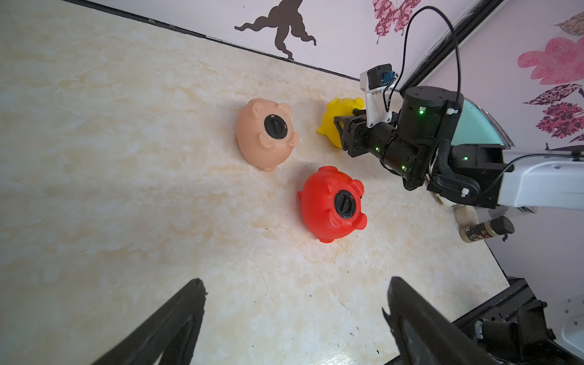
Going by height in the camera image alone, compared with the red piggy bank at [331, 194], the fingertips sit lower.
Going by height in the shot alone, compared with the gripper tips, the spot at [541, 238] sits higher.
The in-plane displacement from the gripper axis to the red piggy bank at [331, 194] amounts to 59 mm to the right and 82 mm down.
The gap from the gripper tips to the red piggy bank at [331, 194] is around 233 mm.
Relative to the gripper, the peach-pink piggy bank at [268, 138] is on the left.
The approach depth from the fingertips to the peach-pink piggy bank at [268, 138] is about 256 mm.
